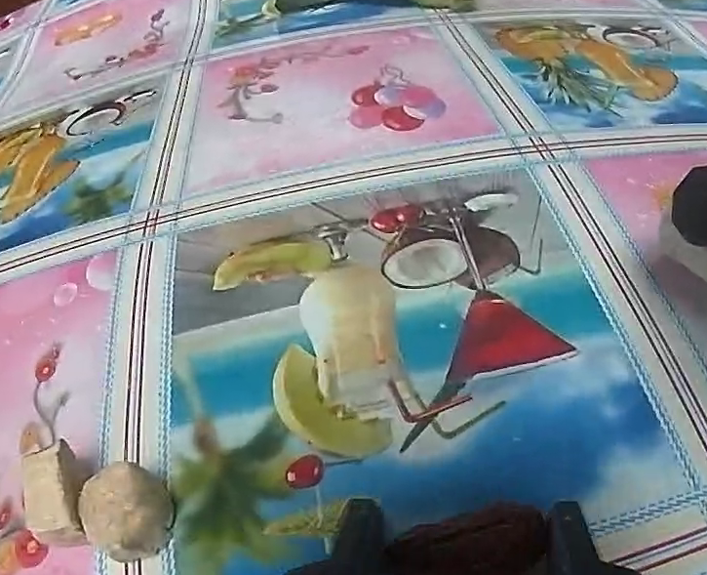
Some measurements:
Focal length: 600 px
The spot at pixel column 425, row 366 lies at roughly 155 mm from the camera.
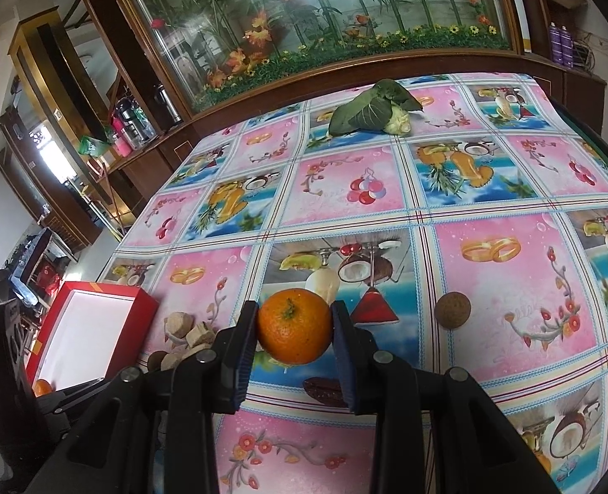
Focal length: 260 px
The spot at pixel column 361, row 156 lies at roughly 301 mm from the camera.
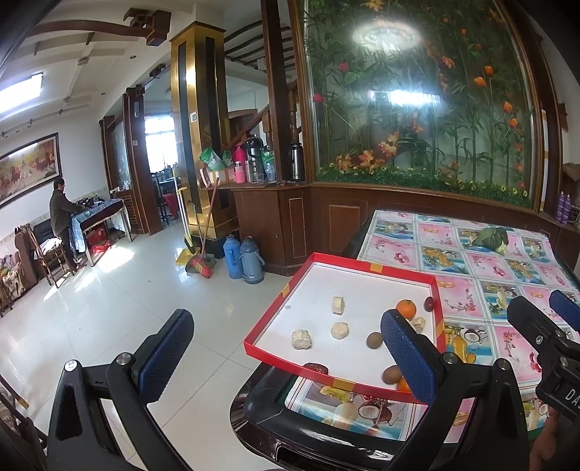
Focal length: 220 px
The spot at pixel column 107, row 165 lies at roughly 3250 mm from the camera.
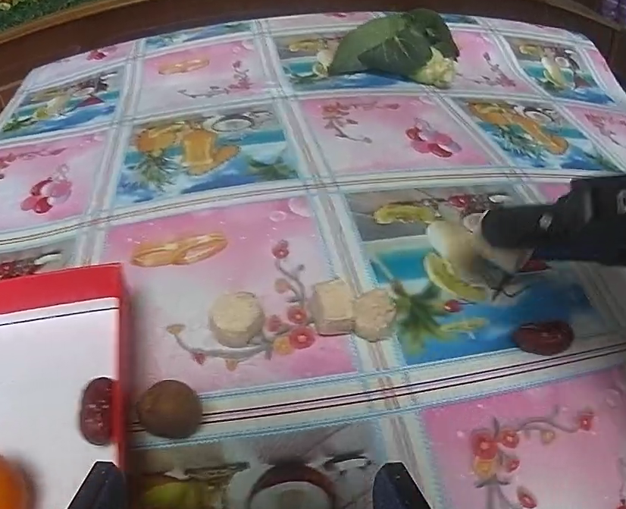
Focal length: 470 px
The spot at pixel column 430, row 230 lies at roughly 272 mm from the camera.
